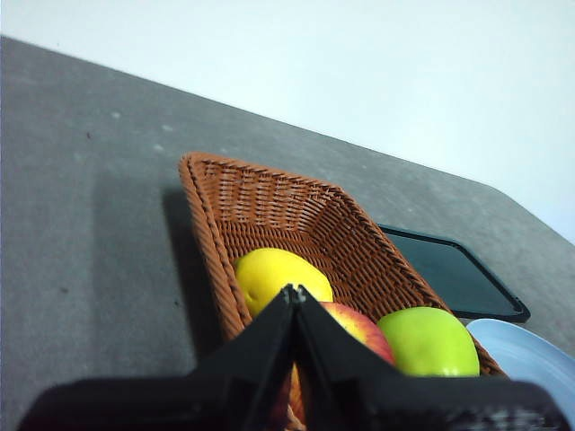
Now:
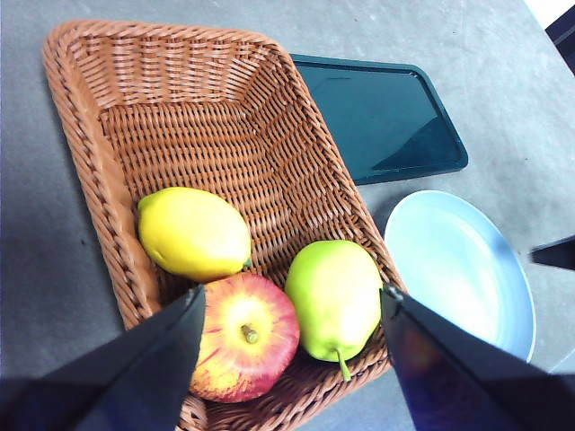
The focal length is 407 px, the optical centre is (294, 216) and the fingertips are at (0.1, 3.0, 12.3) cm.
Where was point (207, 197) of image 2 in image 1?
[296, 258]
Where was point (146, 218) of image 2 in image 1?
[244, 265]
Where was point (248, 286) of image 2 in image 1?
[339, 308]
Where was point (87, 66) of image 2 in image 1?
[202, 182]
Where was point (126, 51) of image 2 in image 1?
[230, 178]
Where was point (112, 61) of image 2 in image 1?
[219, 184]
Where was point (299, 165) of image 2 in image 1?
[367, 271]
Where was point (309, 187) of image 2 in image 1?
[378, 287]
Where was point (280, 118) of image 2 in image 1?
[346, 240]
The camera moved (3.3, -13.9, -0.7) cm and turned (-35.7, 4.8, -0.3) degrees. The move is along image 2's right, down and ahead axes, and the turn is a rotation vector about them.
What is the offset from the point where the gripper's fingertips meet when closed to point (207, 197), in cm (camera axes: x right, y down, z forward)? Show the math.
In image 1: (296, 258)
Lens distortion: small
Without the rotation = (296, 258) rotated by (35.7, -4.8, 0.3) degrees = (259, -18)
Shift in y = -18 - 197 = -215 px
Pixels from centre = -18 - 216 = -234 px
Depth = (focal length * move down - pixels from centre * move ahead) / shift = (407 * (-13.9) - (-234) * (-0.7)) / (-215) = (-5657.3 - 163.8) / (-215) = -5821.1 / (-215) = 27.1 cm
Right of the camera = (x - centre x) * depth / focal length = (207 - 294) * 27.1 / 407 = -5.8 cm
Down from the camera = (y - centre y) * depth / focal length = (197 - 216) * 27.1 / 407 = -1.3 cm
Offset = (right, down, depth) - fingertips = (-5.8, -1.3, 27.1) - (0.1, 3.0, 12.3) = (-5.9, -4.3, 14.8) cm
Between the fingers? no
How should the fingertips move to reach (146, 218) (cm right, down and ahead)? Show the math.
In image 1: (244, 265)
Lens distortion: small
Without the rotation = (244, 265) rotated by (35.7, -4.8, 0.3) degrees = (199, -10)
Shift in y = -10 - 218 = -228 px
Pixels from centre = -10 - 216 = -226 px
Depth = (focal length * move down - pixels from centre * move ahead) / shift = (407 * (-13.9) - (-226) * (-0.7)) / (-228) = (-5657.3 - 158.2) / (-228) = -5815.5 / (-228) = 25.5 cm
Right of the camera = (x - centre x) * depth / focal length = (146 - 294) * 25.5 / 407 = -9.3 cm
Down from the camera = (y - centre y) * depth / focal length = (218 - 216) * 25.5 / 407 = 0.1 cm
Offset = (right, down, depth) - fingertips = (-9.3, 0.1, 25.5) - (0.1, 3.0, 12.3) = (-9.4, -2.9, 13.2) cm
Between the fingers? no
